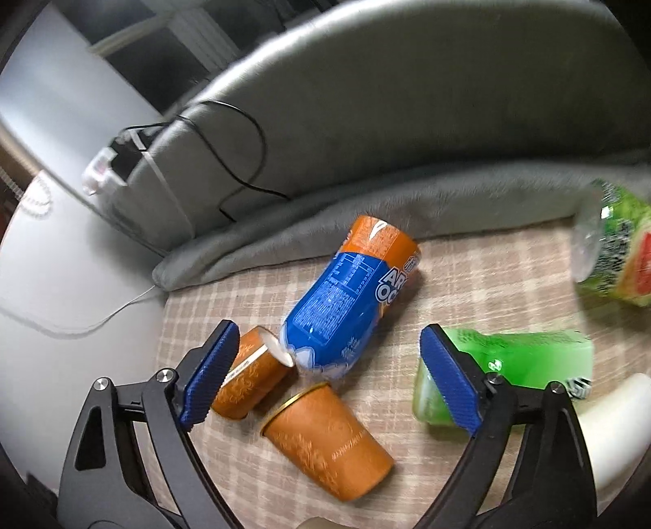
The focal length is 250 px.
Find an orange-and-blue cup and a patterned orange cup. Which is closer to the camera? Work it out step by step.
Orange-and-blue cup: pixel (328, 327), depth: about 16.3 cm
Patterned orange cup: pixel (313, 428), depth: about 13.4 cm
Comparison: 13.4 < 16.3
Answer: patterned orange cup
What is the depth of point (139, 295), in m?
0.413
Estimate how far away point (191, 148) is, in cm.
21.2
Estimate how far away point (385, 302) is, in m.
0.179
